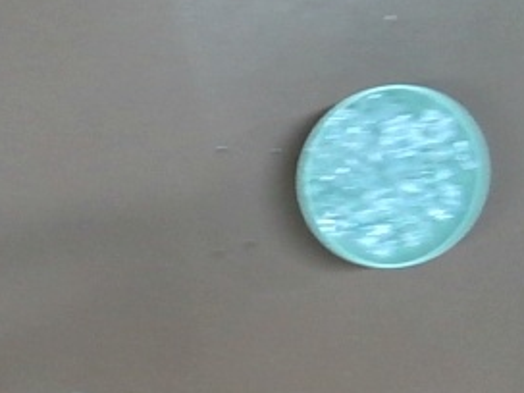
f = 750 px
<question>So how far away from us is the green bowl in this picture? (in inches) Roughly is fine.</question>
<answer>22 in.</answer>
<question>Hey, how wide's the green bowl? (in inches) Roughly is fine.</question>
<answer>5 in.</answer>
